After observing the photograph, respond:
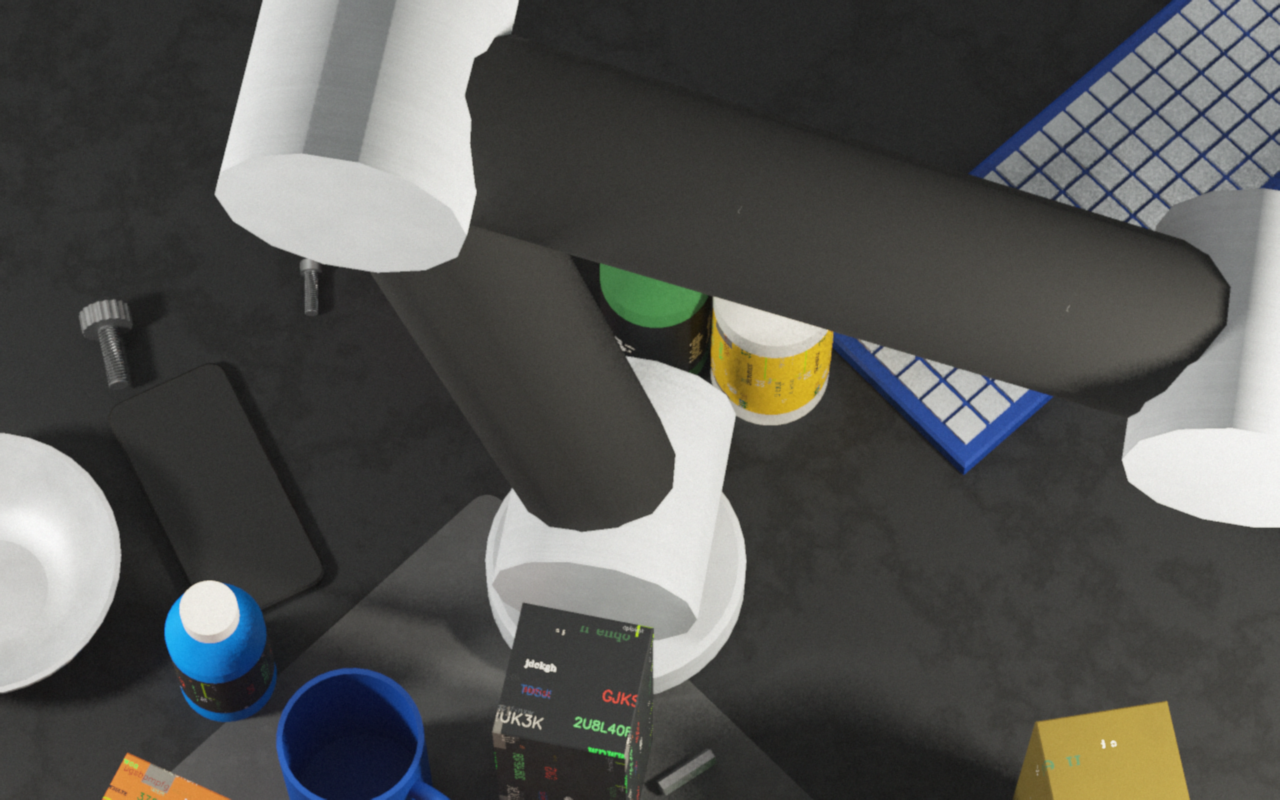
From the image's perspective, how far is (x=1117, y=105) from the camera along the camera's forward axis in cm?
229.2

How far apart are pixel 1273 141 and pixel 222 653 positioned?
0.68 m

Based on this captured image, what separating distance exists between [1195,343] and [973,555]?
484 millimetres

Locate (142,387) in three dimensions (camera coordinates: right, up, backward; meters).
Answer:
(-0.282, 0.007, -2.238)

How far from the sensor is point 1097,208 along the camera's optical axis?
89.10 inches

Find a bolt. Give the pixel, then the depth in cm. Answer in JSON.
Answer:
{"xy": [311, 284], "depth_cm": 225.3}

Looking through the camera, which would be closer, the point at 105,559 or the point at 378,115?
the point at 378,115

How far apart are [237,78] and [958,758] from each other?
23.02 inches

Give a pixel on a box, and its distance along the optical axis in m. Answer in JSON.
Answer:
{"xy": [575, 708], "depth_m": 1.972}

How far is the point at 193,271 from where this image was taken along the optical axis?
2.27m

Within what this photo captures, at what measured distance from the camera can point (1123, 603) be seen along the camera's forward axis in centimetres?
218.7

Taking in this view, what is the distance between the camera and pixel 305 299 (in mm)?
2252

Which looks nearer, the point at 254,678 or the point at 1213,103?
the point at 254,678

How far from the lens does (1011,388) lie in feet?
7.28

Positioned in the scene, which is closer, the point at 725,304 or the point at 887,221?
the point at 887,221

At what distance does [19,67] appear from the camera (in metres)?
2.32

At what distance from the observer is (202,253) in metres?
2.27

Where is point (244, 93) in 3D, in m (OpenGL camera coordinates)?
(-0.167, 0.129, -1.666)

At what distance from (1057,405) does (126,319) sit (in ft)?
1.73
